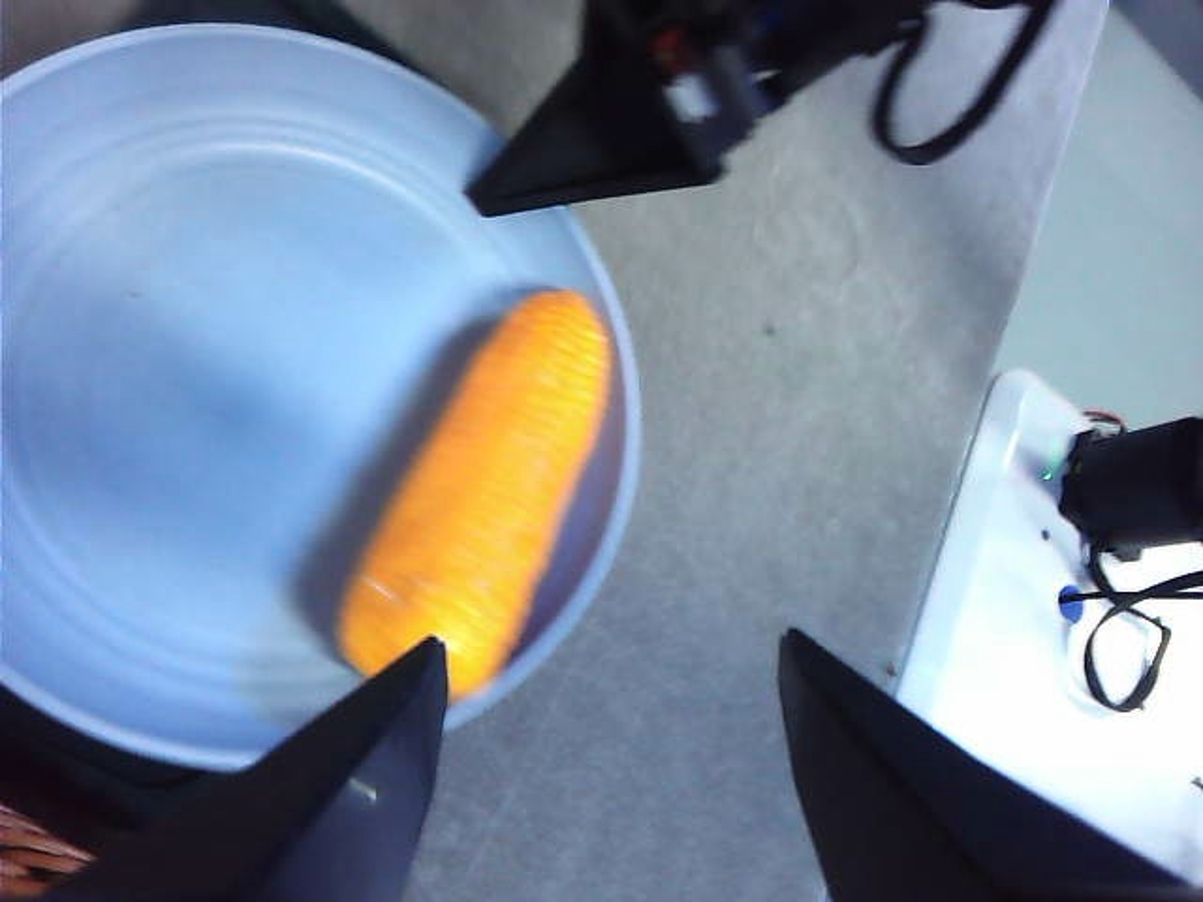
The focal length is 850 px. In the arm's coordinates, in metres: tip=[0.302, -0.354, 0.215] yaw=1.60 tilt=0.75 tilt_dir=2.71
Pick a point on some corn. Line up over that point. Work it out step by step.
Corn: pixel (480, 491)
Spot straight below the gripper: (401, 694)
Gap right in the picture ~ 0.009 m
Gap up in the picture ~ 0.058 m
Picture right, in the arm's axes = (cos(yaw), sin(yaw)) = (cos(1.60), sin(1.60)) = (-0.029, 1.000)
Picture up, in the arm's axes = (-sin(yaw), cos(yaw)) = (-1.000, -0.029)
Move = gap right * picture right + gap up * picture up = 0.009 * (-0.029, 1.000) + 0.058 * (-1.000, -0.029) = (-0.058, 0.007) m
Goal = tip + move = (0.302, -0.354) + (-0.058, 0.007) = (0.244, -0.347) m
Length of the move = sqrt((-0.058)**2 + 0.007**2) = 0.058 m
Lined up to begin with (within 0.02 m)? 0.058 >= 0.02, so no
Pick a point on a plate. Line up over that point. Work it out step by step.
Plate: pixel (190, 357)
Spot straight below the gripper: (401, 694)
Gap right in the picture ~ -0.076 m
Gap up in the picture ~ 0.097 m
Picture right, in the arm's axes = (cos(yaw), sin(yaw)) = (cos(1.60), sin(1.60)) = (-0.029, 1.000)
Picture up, in the arm's axes = (-sin(yaw), cos(yaw)) = (-1.000, -0.029)
Move = gap right * picture right + gap up * picture up = -0.076 * (-0.029, 1.000) + 0.097 * (-1.000, -0.029) = (-0.095, -0.079) m
Goal = tip + move = (0.302, -0.354) + (-0.095, -0.079) = (0.207, -0.433) m
Length of the move = sqrt((-0.095)**2 + (-0.079)**2) = 0.124 m
Lined up to begin with (within 0.02 m)? 0.124 >= 0.02, so no
